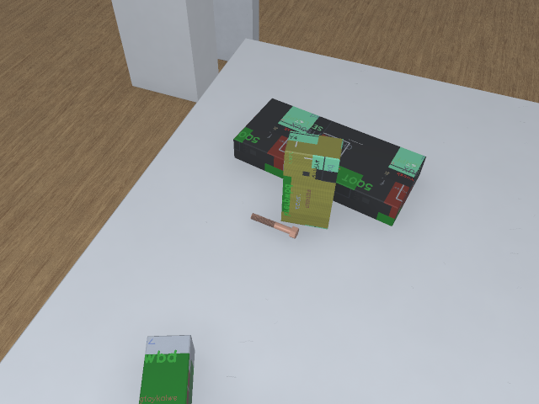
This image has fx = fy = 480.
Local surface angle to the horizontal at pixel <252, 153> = 90°
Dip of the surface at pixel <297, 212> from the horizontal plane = 90°
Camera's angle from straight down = 40°
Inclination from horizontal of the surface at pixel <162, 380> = 0°
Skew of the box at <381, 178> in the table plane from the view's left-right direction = 31°
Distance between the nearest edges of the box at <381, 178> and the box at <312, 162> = 0.4 inches
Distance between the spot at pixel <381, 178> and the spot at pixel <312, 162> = 3.6 inches
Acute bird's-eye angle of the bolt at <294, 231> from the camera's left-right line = 26°
